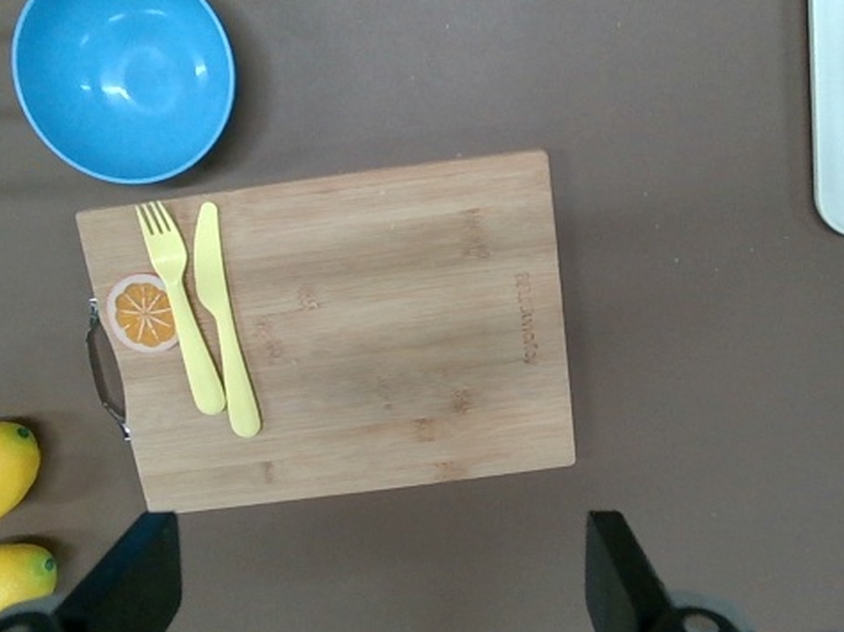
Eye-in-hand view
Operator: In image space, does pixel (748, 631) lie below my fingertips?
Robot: yes
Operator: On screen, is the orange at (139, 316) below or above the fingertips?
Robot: above
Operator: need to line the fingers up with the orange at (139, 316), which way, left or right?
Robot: left
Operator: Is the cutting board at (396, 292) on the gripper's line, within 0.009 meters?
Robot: no
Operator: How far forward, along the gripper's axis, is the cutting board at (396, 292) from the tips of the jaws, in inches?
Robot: roughly 12.9 inches
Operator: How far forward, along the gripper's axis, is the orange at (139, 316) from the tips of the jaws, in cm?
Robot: roughly 32.4 centimeters
